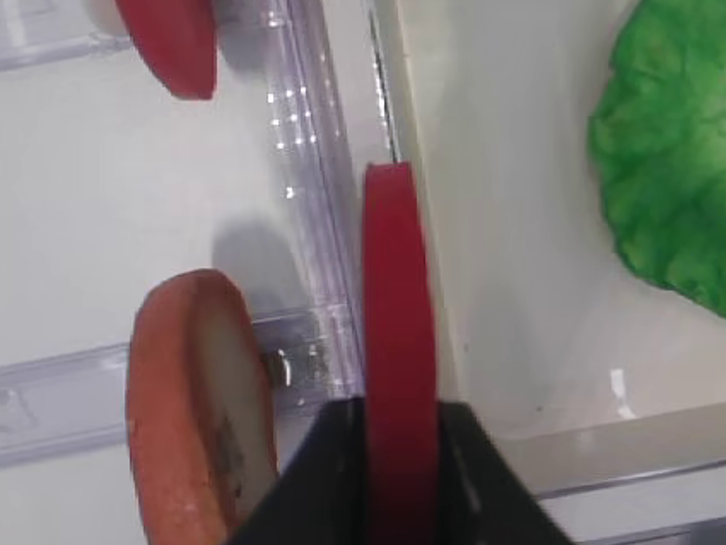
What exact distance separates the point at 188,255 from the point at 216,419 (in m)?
0.09

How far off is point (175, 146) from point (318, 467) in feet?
0.63

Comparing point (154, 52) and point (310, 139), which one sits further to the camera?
point (310, 139)

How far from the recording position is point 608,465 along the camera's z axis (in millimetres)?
283

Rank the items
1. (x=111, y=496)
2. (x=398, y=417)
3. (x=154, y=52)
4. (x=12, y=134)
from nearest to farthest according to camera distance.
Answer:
(x=398, y=417), (x=154, y=52), (x=12, y=134), (x=111, y=496)

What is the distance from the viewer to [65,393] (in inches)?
11.35

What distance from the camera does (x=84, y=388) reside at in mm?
288

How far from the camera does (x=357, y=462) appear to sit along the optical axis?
0.324 ft

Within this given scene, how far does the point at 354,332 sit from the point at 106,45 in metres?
0.12

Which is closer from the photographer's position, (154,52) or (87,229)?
(154,52)

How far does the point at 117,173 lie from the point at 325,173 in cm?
6.7

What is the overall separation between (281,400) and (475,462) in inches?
7.73

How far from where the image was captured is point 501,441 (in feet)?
0.97

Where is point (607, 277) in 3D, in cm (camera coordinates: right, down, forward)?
(8.2, 0.2, 27.9)

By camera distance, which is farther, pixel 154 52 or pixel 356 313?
pixel 356 313

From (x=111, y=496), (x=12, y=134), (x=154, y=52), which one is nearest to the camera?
(x=154, y=52)

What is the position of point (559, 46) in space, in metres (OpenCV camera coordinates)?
(0.062, -0.071, 0.260)

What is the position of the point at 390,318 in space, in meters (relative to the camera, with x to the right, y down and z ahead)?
(0.003, 0.005, 0.098)

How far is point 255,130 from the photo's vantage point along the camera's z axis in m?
0.27

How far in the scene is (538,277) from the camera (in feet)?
0.92

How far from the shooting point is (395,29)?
0.848 ft

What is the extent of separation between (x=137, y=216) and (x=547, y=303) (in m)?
0.14

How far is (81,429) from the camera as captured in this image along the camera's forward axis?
291mm
